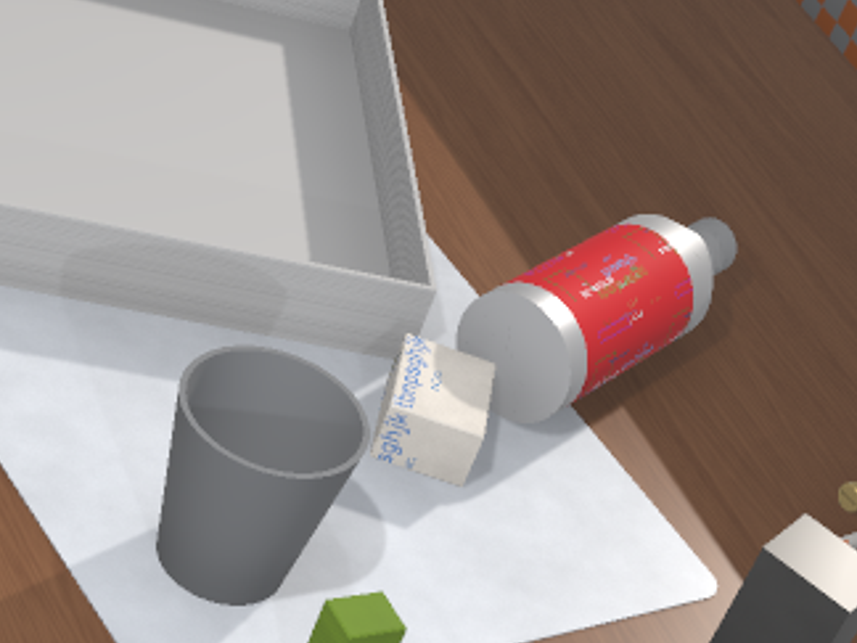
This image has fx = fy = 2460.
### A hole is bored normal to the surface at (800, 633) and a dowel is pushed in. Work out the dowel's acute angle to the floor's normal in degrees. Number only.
90

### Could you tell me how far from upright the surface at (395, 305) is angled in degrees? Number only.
0

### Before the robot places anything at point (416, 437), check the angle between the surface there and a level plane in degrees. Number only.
90

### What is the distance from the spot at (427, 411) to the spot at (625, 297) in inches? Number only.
5.3

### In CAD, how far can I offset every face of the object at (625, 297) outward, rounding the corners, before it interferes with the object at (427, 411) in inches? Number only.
0.4

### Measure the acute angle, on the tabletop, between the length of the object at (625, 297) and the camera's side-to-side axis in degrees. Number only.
52

